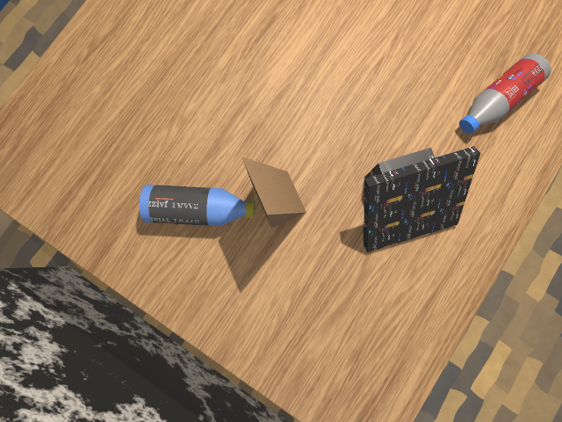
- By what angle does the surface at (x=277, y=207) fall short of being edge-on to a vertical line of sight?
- 19 deg.
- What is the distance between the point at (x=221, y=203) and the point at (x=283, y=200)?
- 0.107 m.
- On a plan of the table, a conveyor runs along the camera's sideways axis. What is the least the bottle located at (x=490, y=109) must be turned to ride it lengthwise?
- 40 deg.
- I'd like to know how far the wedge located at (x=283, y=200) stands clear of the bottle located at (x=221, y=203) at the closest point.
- 0.007 m.
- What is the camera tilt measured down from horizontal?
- 82 deg.
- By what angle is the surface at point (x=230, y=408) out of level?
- 90 deg.
